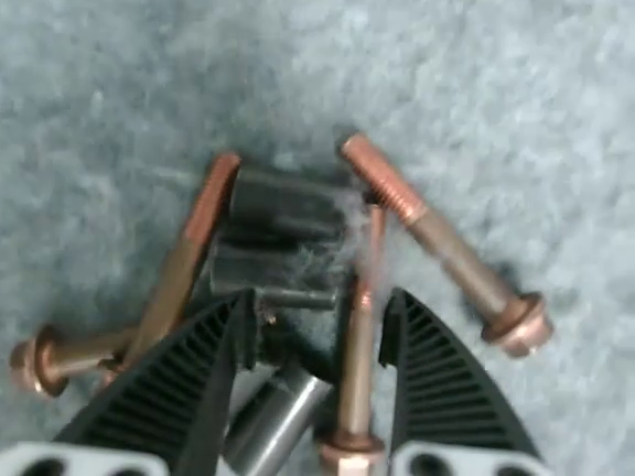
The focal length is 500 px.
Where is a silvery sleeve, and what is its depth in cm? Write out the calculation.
Location: (273, 422)
Opposite edges: (247, 404), (298, 442)
Apparent span = sqrt((298 - 247)^2 + (442 - 404)^2) = 64 px
Actual span: about 1.6 cm
Distance from the camera = focal length * actual span / apparent span = 500 * 1.6 / 64 = 12.5 cm
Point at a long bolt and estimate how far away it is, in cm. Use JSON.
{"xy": [181, 261], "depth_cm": 13.8}
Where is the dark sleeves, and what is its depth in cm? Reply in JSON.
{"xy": [280, 206], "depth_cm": 13.0}
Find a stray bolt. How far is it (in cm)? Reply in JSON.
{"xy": [442, 246], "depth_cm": 13.4}
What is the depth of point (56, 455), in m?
0.071
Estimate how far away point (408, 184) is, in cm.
13.6
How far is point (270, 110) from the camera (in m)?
0.145
